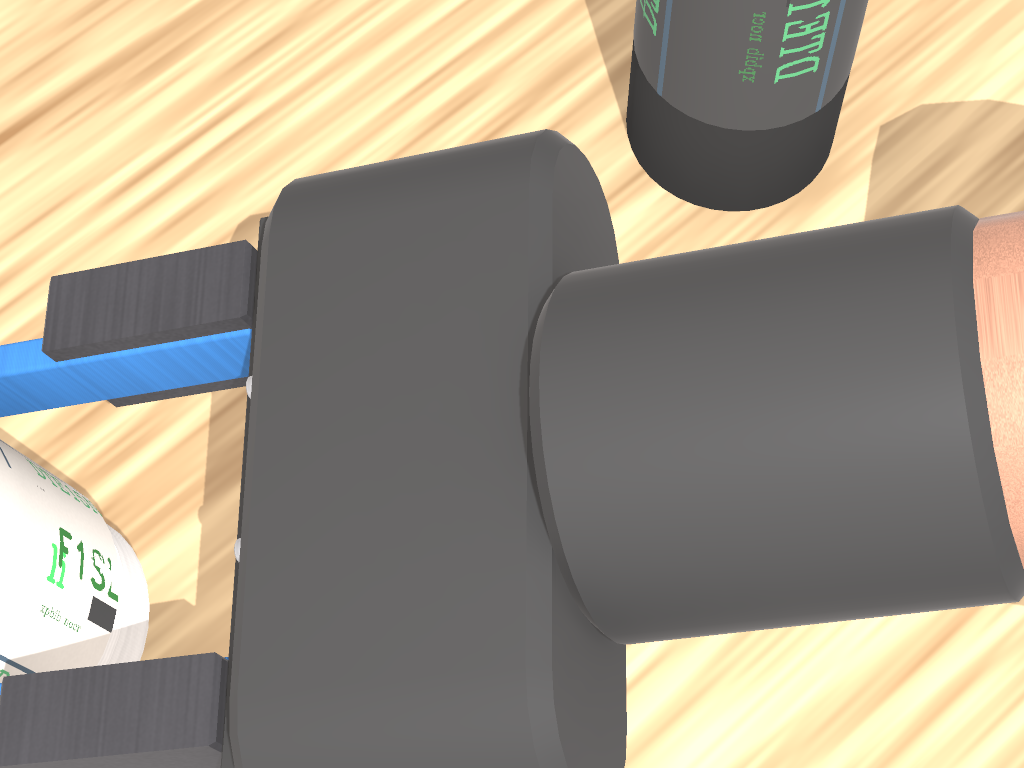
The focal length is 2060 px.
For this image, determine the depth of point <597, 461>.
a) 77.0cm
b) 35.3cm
b
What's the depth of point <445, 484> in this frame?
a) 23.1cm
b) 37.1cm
b
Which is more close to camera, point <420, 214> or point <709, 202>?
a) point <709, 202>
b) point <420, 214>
b
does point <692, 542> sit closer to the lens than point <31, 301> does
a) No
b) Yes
b
